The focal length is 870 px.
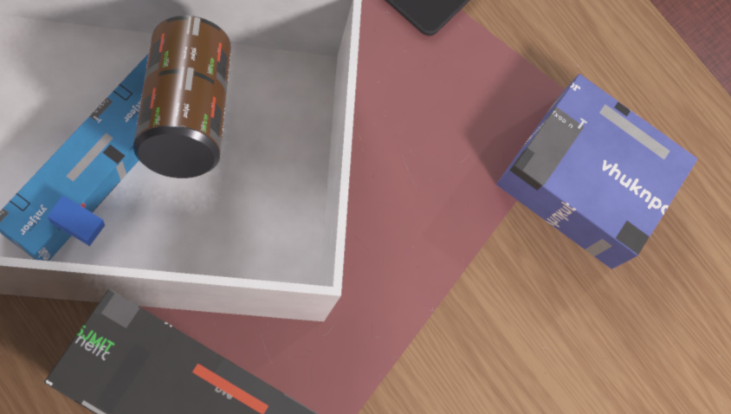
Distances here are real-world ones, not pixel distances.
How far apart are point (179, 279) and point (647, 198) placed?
16.48 inches

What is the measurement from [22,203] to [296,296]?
0.242 m

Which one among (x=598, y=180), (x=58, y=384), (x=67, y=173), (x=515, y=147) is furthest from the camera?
(x=515, y=147)

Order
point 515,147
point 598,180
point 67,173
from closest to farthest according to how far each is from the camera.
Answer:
point 67,173
point 598,180
point 515,147

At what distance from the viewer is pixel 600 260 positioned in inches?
31.87

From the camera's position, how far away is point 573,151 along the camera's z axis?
0.778 metres

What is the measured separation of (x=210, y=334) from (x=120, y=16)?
296 millimetres

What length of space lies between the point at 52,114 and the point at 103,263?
14.4 centimetres

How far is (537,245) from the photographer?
0.808 metres

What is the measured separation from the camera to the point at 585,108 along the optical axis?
792 mm

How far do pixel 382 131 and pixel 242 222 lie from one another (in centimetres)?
15.9

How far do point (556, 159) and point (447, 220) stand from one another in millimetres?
113

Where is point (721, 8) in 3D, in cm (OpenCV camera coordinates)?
(71.5, -40.0, 174.2)

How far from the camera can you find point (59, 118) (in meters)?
0.769

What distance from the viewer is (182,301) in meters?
0.705

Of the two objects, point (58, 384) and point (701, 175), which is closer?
point (58, 384)

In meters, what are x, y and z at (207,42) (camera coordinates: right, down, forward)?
(-0.127, -0.132, 0.696)

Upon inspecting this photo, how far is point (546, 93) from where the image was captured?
85.4cm

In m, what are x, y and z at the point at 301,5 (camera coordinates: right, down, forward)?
(-0.054, -0.172, 0.741)

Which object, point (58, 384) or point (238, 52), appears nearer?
point (58, 384)

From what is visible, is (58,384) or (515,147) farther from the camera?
(515,147)

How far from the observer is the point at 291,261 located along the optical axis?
764mm

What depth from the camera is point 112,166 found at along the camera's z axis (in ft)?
2.371
